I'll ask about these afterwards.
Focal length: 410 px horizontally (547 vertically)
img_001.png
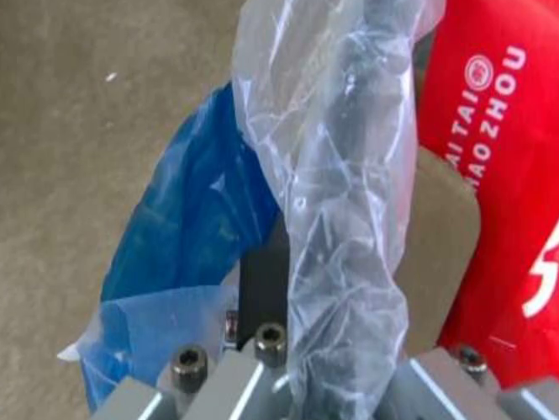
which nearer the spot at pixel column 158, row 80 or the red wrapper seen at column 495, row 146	The red wrapper seen at column 495, row 146.
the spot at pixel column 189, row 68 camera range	20.7 inches.
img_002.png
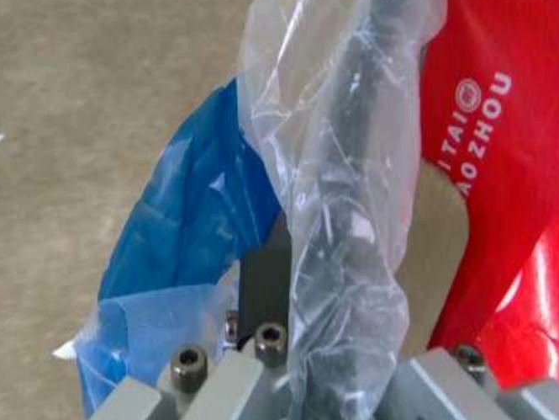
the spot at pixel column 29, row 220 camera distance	16.6 inches.
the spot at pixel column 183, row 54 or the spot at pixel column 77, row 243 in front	The spot at pixel column 77, row 243.
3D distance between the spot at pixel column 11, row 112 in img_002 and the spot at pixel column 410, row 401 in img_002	20.0 inches.
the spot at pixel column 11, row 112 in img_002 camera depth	18.0 inches.
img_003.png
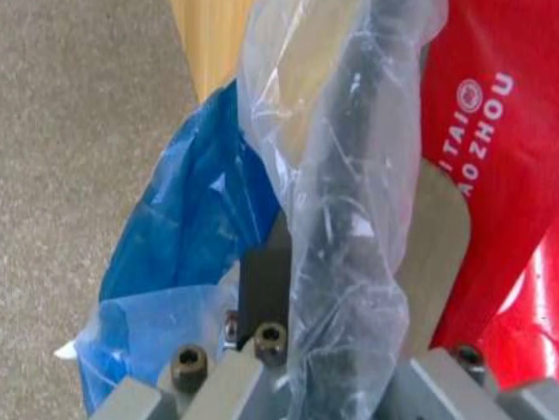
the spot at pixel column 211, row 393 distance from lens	3.1 inches.
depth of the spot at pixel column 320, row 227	3.9 inches.
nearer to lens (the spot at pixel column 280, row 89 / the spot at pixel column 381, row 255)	The spot at pixel column 381, row 255.
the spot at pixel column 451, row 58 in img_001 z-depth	4.9 inches.
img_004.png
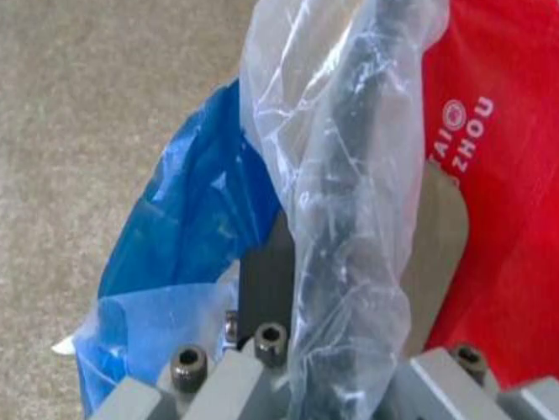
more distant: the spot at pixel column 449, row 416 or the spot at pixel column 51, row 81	The spot at pixel column 51, row 81.
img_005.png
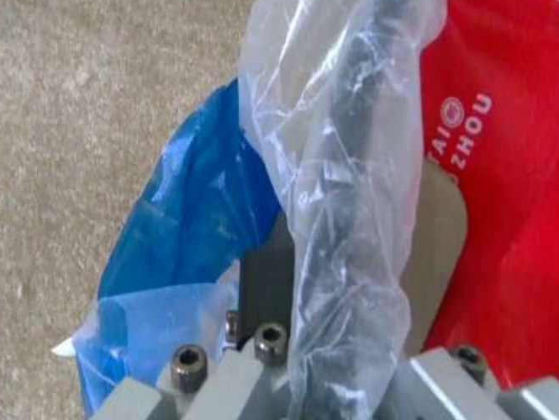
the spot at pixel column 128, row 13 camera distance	15.7 inches.
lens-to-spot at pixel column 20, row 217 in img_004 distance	15.5 inches.
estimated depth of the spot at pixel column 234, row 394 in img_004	3.2 inches.
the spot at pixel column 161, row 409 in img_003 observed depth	3.2 inches.
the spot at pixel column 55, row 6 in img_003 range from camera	21.3 inches.
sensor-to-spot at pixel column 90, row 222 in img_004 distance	16.0 inches.
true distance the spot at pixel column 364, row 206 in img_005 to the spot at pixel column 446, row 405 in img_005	1.6 inches.
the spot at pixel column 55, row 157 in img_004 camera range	16.6 inches.
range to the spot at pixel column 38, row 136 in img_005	13.7 inches.
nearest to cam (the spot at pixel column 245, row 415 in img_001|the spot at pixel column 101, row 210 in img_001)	The spot at pixel column 245, row 415 in img_001.
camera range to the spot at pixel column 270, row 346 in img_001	3.8 inches.
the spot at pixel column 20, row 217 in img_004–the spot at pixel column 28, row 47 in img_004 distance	6.2 inches.
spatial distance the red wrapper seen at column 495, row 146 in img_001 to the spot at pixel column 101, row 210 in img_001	15.9 inches.
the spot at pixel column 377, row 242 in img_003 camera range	4.0 inches.
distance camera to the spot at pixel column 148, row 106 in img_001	19.4 inches.
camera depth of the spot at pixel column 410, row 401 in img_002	3.6 inches.
